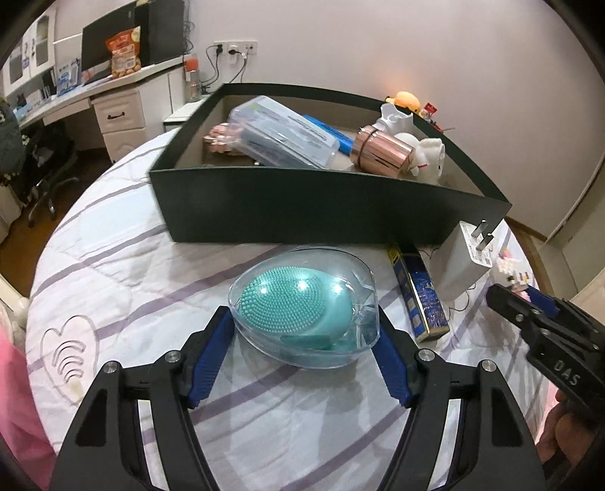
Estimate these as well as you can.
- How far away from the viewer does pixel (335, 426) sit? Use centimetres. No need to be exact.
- 9 cm
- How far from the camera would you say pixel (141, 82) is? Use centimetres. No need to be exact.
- 60 cm
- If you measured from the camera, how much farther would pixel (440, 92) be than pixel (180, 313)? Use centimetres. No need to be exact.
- 82 cm
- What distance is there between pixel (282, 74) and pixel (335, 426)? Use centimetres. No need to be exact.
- 138 cm
